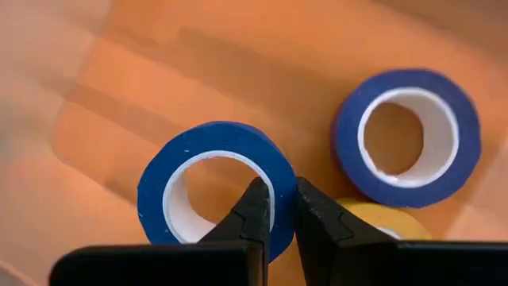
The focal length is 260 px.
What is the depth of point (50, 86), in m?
0.162
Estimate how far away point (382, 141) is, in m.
0.138
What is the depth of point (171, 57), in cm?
15.5
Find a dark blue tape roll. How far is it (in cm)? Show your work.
Position in the image: (418, 197)
Edge pixels: (349, 177), (467, 98)
Span in pixels = sqrt((467 - 349)**2 + (177 - 98)**2) = 142 px
Real span ~ 6.0 cm
Distance = focal length * real span / span in pixels = 260 * 6.0 / 142 = 11.0 cm
